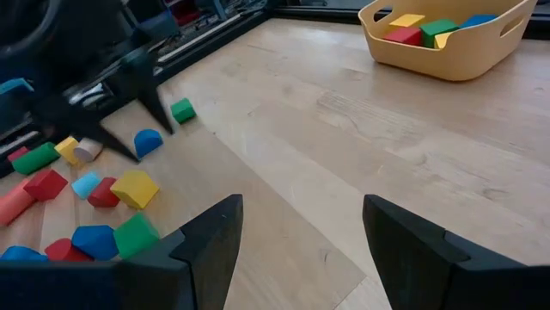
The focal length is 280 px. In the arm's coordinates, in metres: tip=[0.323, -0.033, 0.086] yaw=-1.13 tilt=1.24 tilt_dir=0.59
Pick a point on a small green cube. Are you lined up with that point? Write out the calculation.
Small green cube: pixel (182, 108)
Where the gripper would land if lowered straight down: (358, 298)
Offset right in the picture ~ -0.186 m
Offset up in the picture ~ 0.285 m
Picture right, in the arm's axes = (cos(yaw), sin(yaw)) = (cos(-1.13), sin(-1.13)) = (0.427, -0.904)
Picture up, in the arm's axes = (-sin(yaw), cos(yaw)) = (0.904, 0.427)
Move = offset right * picture right + offset up * picture up = -0.186 * (0.427, -0.904) + 0.285 * (0.904, 0.427) = (0.178, 0.290) m
Target = tip + move = (0.323, -0.033) + (0.178, 0.290) = (0.501, 0.257) m
Distance to move = sqrt(0.178**2 + 0.290**2) = 0.340 m
Lined up (within 0.02 m)? 0.340 >= 0.02, so no
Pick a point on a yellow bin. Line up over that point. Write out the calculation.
Yellow bin: pixel (479, 44)
Where the gripper would land if lowered straight down: (358, 298)
Offset right in the picture ~ 0.153 m
Offset up in the picture ~ 0.175 m
Picture right, in the arm's axes = (cos(yaw), sin(yaw)) = (cos(-1.13), sin(-1.13)) = (0.427, -0.904)
Picture up, in the arm's axes = (-sin(yaw), cos(yaw)) = (0.904, 0.427)
Move = offset right * picture right + offset up * picture up = 0.153 * (0.427, -0.904) + 0.175 * (0.904, 0.427) = (0.224, -0.064) m
Target = tip + move = (0.323, -0.033) + (0.224, -0.064) = (0.547, -0.097) m
Distance to move = sqrt(0.224**2 + (-0.064)**2) = 0.233 m
Lined up before the move (within 0.02 m)? 0.233 >= 0.02, so no
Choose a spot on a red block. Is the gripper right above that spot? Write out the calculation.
Red block: pixel (45, 186)
Where the gripper would land if lowered straight down: (358, 298)
Offset right in the picture ~ -0.372 m
Offset up in the picture ~ 0.187 m
Picture right, in the arm's axes = (cos(yaw), sin(yaw)) = (cos(-1.13), sin(-1.13)) = (0.427, -0.904)
Picture up, in the arm's axes = (-sin(yaw), cos(yaw)) = (0.904, 0.427)
Move = offset right * picture right + offset up * picture up = -0.372 * (0.427, -0.904) + 0.187 * (0.904, 0.427) = (0.010, 0.416) m
Target = tip + move = (0.323, -0.033) + (0.010, 0.416) = (0.333, 0.383) m
Distance to move = sqrt(0.010**2 + 0.416**2) = 0.416 m
Lined up (within 0.02 m)? 0.416 >= 0.02, so no
